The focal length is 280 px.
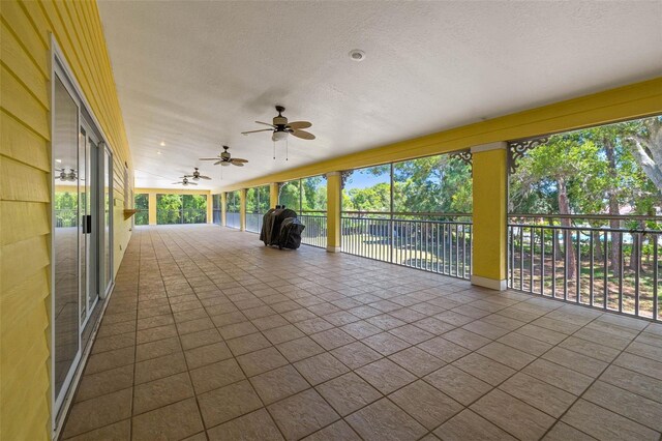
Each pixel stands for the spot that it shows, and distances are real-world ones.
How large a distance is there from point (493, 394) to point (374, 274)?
119 inches

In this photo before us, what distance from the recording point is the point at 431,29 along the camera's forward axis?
6.92 ft

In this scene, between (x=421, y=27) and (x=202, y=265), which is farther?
(x=202, y=265)

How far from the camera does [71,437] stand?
1.33 metres

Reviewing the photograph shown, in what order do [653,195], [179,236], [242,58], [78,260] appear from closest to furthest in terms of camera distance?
1. [78,260]
2. [242,58]
3. [653,195]
4. [179,236]

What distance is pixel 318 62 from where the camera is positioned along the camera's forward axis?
2.63m

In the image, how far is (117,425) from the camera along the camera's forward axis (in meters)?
1.41

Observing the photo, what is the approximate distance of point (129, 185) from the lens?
26.0ft

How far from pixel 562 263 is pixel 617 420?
8.82 feet

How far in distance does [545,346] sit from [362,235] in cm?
438

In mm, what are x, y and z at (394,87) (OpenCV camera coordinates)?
(702, -1467, 3064)

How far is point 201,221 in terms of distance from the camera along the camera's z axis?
60.4ft

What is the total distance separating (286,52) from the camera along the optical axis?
246 cm

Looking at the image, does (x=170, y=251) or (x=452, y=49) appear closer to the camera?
(x=452, y=49)

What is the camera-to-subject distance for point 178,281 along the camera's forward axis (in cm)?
422

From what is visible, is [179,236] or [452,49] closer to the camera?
[452,49]

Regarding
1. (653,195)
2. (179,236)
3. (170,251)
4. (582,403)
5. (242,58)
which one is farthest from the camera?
(179,236)

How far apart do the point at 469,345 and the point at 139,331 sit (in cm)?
287

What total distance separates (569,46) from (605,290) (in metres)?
2.63

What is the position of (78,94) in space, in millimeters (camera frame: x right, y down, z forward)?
(-1636, -813, 1796)

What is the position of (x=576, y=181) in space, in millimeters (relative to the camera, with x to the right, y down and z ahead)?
(4275, -675, 4832)

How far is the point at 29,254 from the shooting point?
40.9 inches

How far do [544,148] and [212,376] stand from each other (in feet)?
19.8
